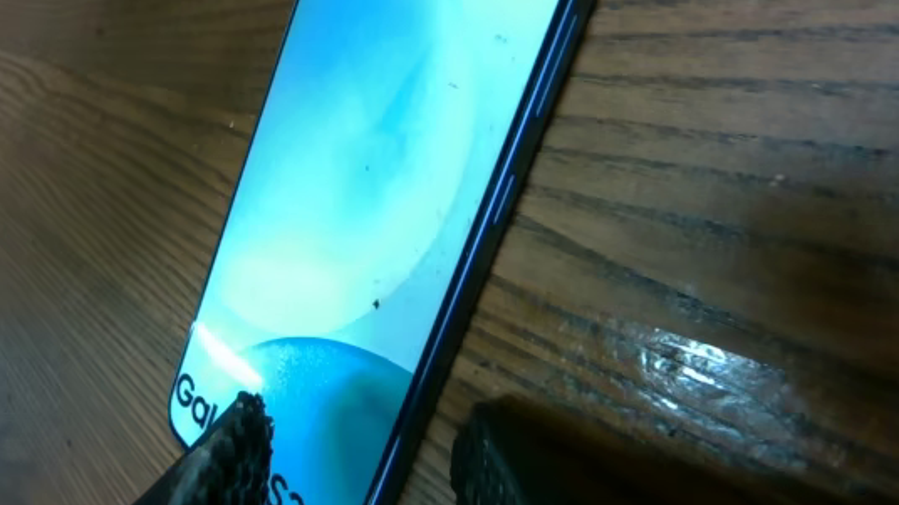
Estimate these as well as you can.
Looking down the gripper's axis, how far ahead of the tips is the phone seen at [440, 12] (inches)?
Around 1.8 in forward.
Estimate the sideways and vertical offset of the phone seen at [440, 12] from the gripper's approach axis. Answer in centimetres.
Move 1.3 cm right and 6.5 cm up.
